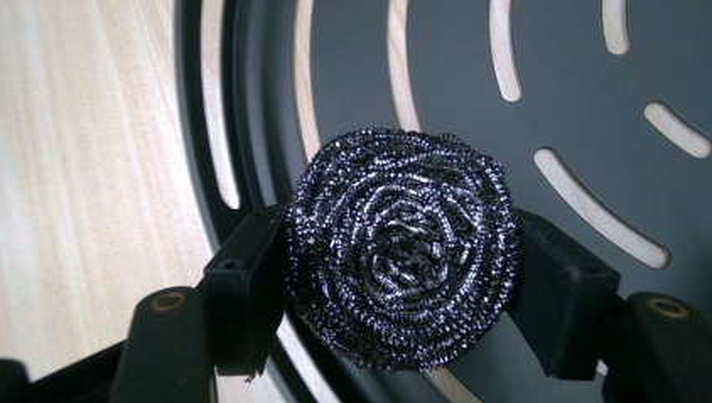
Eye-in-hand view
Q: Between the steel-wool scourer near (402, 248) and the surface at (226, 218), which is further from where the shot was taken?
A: the surface at (226, 218)
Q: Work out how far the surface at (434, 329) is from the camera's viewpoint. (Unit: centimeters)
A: The camera is 6.5 centimeters from the surface at (434, 329).
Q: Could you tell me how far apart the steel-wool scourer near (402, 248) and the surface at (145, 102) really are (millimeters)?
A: 155 millimeters or so.
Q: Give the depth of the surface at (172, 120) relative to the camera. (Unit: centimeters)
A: Depth: 16.3 centimeters.
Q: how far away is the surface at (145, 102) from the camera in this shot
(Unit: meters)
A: About 0.166 meters from the camera.
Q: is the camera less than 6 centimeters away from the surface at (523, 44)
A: no
